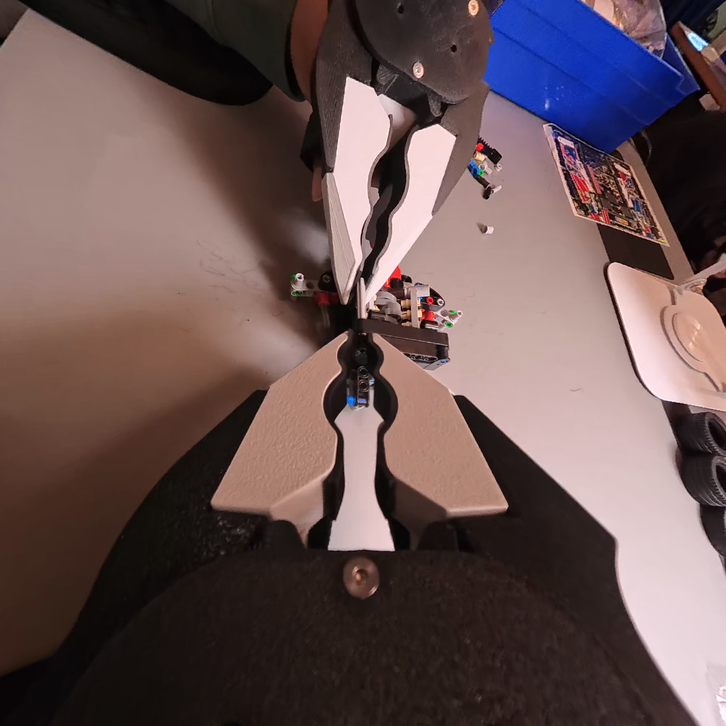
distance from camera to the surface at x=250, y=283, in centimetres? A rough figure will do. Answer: Approximately 19 centimetres
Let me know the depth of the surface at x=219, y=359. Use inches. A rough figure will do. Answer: Approximately 7 inches
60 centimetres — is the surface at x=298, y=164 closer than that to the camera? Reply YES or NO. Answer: YES
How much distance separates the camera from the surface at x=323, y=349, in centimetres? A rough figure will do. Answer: Approximately 12 centimetres
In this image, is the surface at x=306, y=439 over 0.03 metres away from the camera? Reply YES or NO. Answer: YES
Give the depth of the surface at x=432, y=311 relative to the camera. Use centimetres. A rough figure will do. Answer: Approximately 20 centimetres
